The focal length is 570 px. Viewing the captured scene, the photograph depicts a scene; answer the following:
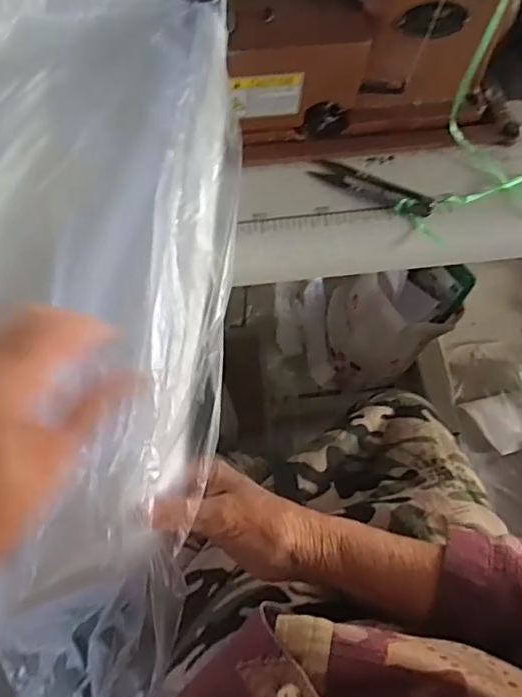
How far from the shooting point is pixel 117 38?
39.4 centimetres

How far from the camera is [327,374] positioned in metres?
1.148

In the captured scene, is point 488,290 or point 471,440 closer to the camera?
point 471,440

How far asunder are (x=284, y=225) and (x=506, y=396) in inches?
34.00

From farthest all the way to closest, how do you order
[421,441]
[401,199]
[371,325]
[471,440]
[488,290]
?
[488,290], [471,440], [371,325], [421,441], [401,199]

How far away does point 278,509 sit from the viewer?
37.7cm

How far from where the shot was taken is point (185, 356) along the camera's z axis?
38.2 cm

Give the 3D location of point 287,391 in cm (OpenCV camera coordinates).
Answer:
(5.0, 8.3, 110.8)

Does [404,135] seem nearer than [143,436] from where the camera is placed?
No

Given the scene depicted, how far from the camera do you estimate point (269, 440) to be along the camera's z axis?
1102 mm

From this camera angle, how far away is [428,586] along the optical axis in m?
0.371

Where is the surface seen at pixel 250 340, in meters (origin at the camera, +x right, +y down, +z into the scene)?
(-0.021, -0.016, 1.080)

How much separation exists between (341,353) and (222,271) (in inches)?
29.83

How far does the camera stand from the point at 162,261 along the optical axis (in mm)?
349

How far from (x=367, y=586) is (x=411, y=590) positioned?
0.027 meters

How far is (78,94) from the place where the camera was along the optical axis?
39.2cm

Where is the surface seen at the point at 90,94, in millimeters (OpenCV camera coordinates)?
(-123, -183, 392)

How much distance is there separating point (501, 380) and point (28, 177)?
101.5 centimetres

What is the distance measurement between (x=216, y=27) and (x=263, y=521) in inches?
13.27

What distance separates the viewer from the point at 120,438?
352 millimetres

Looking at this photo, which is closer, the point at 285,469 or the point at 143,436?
the point at 143,436

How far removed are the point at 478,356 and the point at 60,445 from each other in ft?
3.605

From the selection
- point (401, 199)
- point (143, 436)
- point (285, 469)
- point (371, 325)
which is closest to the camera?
point (143, 436)
